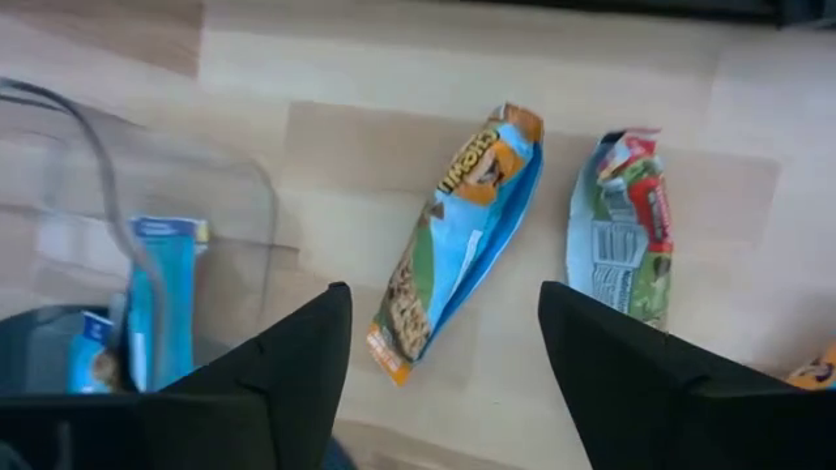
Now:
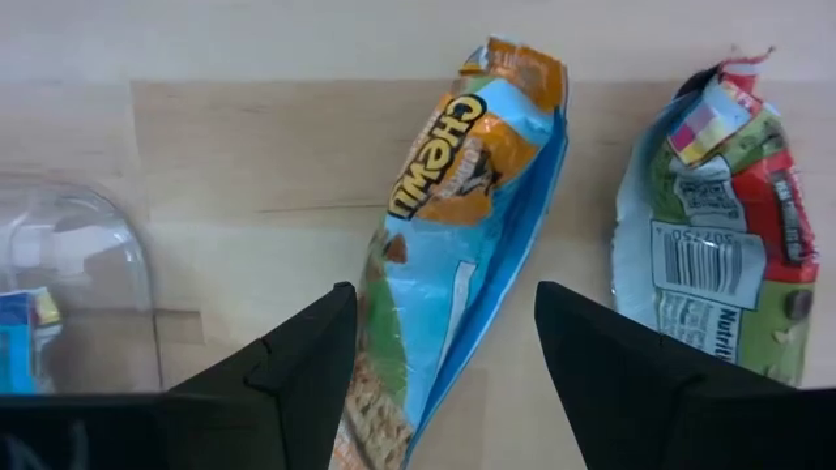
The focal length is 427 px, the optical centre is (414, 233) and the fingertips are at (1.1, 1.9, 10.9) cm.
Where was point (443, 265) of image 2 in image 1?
[464, 226]
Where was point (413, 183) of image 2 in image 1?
[454, 173]
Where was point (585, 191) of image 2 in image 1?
[552, 197]
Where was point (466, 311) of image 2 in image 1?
[473, 262]
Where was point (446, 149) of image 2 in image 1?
[474, 156]
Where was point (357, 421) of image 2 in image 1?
[396, 318]
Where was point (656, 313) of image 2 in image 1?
[592, 279]
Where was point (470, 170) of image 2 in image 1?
[486, 169]
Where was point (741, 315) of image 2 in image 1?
[633, 272]
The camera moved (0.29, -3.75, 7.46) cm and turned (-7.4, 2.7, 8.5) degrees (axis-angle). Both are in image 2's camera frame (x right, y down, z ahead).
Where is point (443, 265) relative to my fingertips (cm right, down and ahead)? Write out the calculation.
In image 1: (464, 226)
Lens distortion: small
With the camera's turn undone = (464, 226) rotated by (7.4, -2.7, -8.5) degrees = (439, 165)
Shift in y = 165 - 265 = -100 px
Pixels from centre = 165 - 233 = -68 px
Depth = (focal length × move down - pixels from centre × move ahead) / shift = (427 × (-3.75) - (-68) × 7.46) / (-100) = (-1601.25 - (-507.28)) / (-100) = -1093.97 / (-100) = 10.9 cm
Right of the camera = (x - centre x) × depth / focal length = (443 - 414) × 10.9 / 427 = 0.7 cm
Down from the camera = (y - centre y) × depth / focal length = (265 - 233) × 10.9 / 427 = 0.8 cm
Offset = (right, down, depth) - fingertips = (0.7, 0.8, 10.9) - (1.1, 1.9, 10.9) = (-0.4, -1.1, 0.0) cm
Between the fingers? yes
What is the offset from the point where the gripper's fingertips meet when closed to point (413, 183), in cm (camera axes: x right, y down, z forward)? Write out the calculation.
In image 1: (454, 173)
Lens distortion: small
With the camera's turn undone = (454, 173) rotated by (7.4, -2.7, -8.5) degrees = (421, 112)
Shift in y = 112 - 183 = -71 px
Pixels from centre = 112 - 233 = -121 px
Depth = (focal length × move down - pixels from centre × move ahead) / shift = (427 × (-3.75) - (-121) × 7.46) / (-71) = (-1601.25 - (-902.66)) / (-71) = -698.59 / (-71) = 9.8 cm
Right of the camera = (x - centre x) × depth / focal length = (413 - 414) × 9.8 / 427 = 0.0 cm
Down from the camera = (y - centre y) × depth / focal length = (183 - 233) × 9.8 / 427 = -1.1 cm
Offset = (right, down, depth) - fingertips = (0.0, -1.1, 9.8) - (1.1, 1.9, 10.9) = (-1.1, -3.0, -1.1) cm
Between the fingers? no
